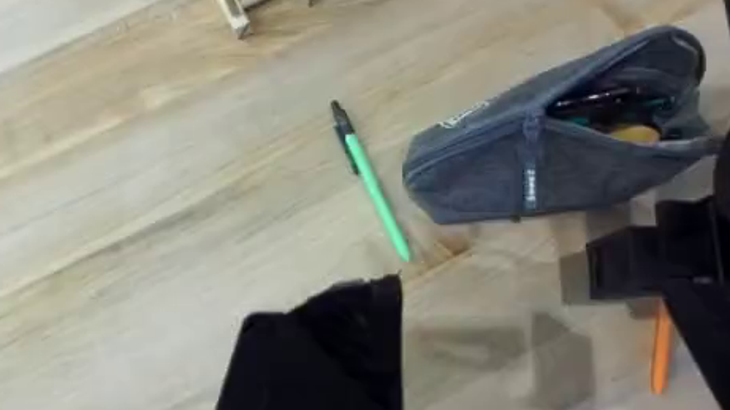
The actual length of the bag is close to 23.3 cm.
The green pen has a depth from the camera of 47.0 cm.
